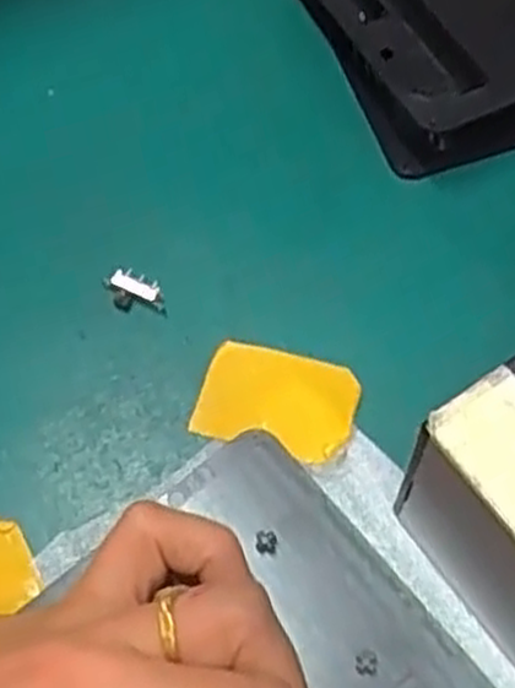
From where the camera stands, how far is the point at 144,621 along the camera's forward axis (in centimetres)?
23.6

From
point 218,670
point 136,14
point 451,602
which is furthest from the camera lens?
point 136,14

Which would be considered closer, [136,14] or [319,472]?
[319,472]

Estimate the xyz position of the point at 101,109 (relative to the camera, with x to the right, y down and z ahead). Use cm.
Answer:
(-5.8, -8.7, 36.0)

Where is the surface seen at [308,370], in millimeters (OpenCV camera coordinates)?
(16, 8, 302)

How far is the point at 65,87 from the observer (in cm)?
35.5

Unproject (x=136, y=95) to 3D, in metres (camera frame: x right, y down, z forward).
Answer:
(-0.044, -0.092, 0.359)

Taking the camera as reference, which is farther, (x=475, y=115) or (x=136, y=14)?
(x=136, y=14)

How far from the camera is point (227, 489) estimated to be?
0.288m

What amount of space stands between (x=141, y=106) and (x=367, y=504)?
0.173 meters

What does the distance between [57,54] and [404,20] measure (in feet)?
0.418

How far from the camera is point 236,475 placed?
290 mm

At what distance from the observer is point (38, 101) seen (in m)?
0.355

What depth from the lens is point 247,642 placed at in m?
0.228

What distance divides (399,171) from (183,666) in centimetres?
18.5

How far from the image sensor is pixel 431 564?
0.277 metres

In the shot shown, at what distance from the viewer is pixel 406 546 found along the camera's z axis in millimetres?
280

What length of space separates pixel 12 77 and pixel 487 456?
0.772 feet

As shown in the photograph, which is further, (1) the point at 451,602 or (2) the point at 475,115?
(2) the point at 475,115

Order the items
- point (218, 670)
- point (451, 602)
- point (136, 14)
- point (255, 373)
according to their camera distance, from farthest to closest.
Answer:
point (136, 14) > point (255, 373) > point (451, 602) > point (218, 670)

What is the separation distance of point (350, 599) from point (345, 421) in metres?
0.053

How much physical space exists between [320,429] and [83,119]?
0.509 ft

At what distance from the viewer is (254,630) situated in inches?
9.00
